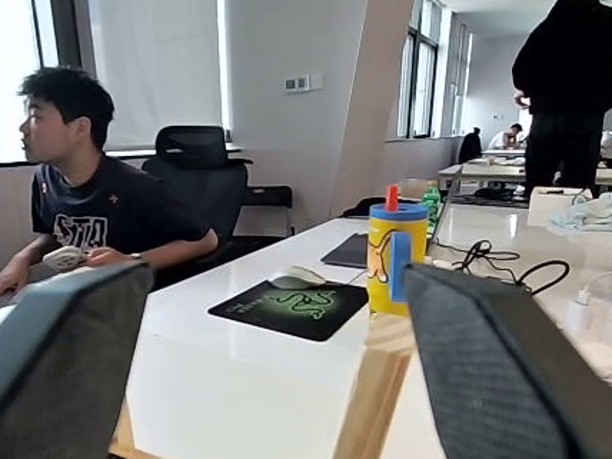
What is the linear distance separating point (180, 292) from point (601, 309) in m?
0.718

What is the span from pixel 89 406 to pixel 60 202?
128.6cm

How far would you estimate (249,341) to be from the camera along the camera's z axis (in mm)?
672

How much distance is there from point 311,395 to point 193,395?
14.6 cm

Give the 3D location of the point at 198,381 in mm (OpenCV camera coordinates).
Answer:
(-143, 201, 552)

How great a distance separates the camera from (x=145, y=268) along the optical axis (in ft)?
0.311

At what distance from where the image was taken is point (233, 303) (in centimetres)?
83.0

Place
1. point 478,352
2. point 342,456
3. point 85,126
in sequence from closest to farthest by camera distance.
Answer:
point 478,352, point 342,456, point 85,126

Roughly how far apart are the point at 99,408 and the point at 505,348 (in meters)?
0.069

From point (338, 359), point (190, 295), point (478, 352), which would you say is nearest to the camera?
point (478, 352)

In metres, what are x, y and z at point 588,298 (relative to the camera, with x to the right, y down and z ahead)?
(0.382, 0.096, 0.627)

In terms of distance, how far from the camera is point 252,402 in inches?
20.05

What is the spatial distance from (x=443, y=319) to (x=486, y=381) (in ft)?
0.052

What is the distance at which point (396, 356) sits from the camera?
0.149 metres

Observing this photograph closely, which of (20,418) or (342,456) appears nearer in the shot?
(20,418)

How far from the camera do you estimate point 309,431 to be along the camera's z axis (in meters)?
0.462

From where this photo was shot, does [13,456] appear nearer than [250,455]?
Yes

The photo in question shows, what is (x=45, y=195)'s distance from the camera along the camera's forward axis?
1.234m

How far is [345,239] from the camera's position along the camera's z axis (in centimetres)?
136.5

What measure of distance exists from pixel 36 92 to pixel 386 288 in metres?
0.940

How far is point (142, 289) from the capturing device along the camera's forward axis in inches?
3.69

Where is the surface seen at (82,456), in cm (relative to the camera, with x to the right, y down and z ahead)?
(-3.8, 3.9, 6.8)

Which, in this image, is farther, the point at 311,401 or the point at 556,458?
the point at 311,401
